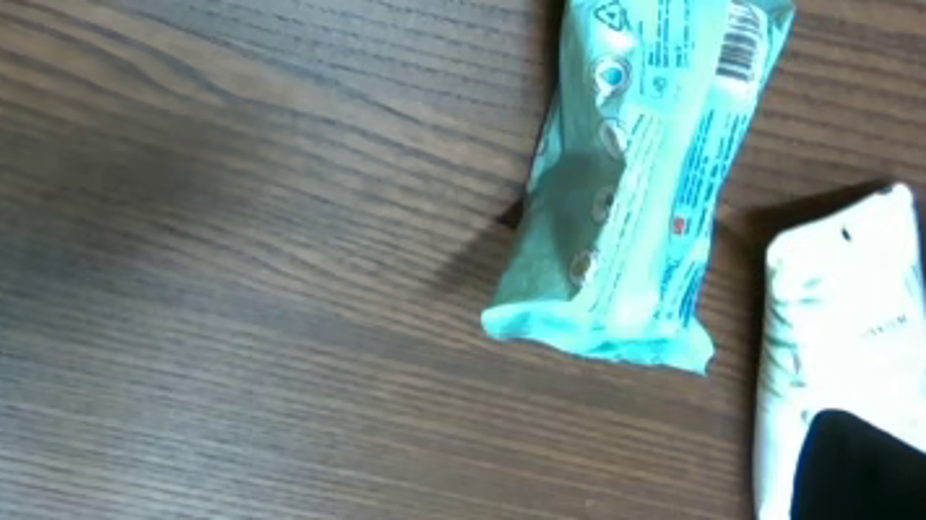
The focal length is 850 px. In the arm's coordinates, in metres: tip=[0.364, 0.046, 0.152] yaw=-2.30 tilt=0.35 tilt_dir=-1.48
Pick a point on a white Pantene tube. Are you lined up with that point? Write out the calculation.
White Pantene tube: at (846, 315)
Spot straight below the gripper: (204, 165)
Gap right in the picture ≈ 0.213 m
Gap up in the picture ≈ -0.057 m
Picture right, in the arm's axes = (cos(yaw), sin(yaw)) = (cos(-2.30), sin(-2.30)) = (-0.666, -0.746)
Picture up, in the arm's axes = (-sin(yaw), cos(yaw)) = (0.746, -0.666)
Move = gap right × picture right + gap up × picture up = 0.213 × (-0.666, -0.746) + (-0.057) × (0.746, -0.666) = (-0.184, -0.121) m
Target = tip + move = (0.364, 0.046) + (-0.184, -0.121) = (0.180, -0.075) m
Distance to move = √((-0.184)² + (-0.121)²) = 0.220 m
Lined up (within 0.02 m)? 0.220 ≥ 0.02, so no
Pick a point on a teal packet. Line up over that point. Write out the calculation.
Teal packet: at (674, 40)
Spot straight below the gripper: (204, 165)
Gap right in the picture ≈ 0.130 m
Gap up in the picture ≈ 0.037 m
Picture right, in the arm's axes = (cos(yaw), sin(yaw)) = (cos(-2.30), sin(-2.30)) = (-0.666, -0.746)
Picture up, in the arm's axes = (-sin(yaw), cos(yaw)) = (0.746, -0.666)
Move = gap right × picture right + gap up × picture up = 0.130 × (-0.666, -0.746) + 0.037 × (0.746, -0.666) = (-0.059, -0.122) m
Target = tip + move = (0.364, 0.046) + (-0.059, -0.122) = (0.305, -0.076) m
Distance to move = √((-0.059)² + (-0.122)²) = 0.136 m
Lined up to begin with (within 0.02 m)? 0.136 ≥ 0.02, so no
